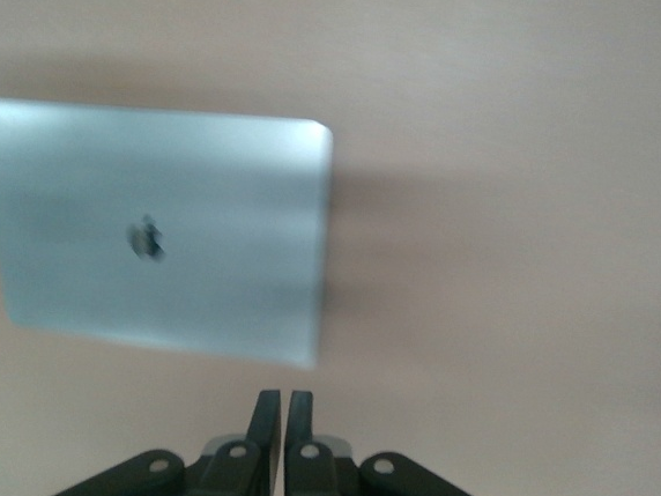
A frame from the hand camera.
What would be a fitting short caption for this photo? Closed laptop near a robot gripper
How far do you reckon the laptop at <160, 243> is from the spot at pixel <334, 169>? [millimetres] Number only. 165
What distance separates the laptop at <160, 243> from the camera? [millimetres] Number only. 386
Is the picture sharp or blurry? It is blurry, with visible softness on the main object and its logo.
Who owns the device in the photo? Can't tell from the photo
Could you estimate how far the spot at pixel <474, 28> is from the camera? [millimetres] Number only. 321
